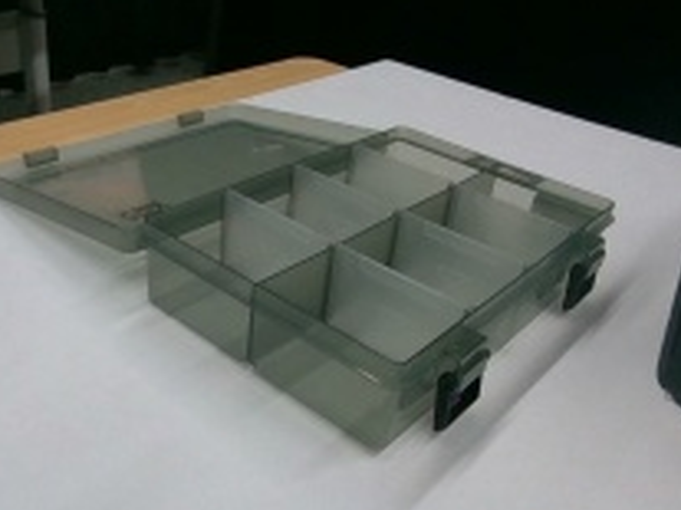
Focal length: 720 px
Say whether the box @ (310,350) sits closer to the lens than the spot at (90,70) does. Yes
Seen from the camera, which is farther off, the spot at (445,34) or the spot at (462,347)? The spot at (445,34)
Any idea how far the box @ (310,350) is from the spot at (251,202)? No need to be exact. 9 cm
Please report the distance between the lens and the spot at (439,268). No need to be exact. 32 cm
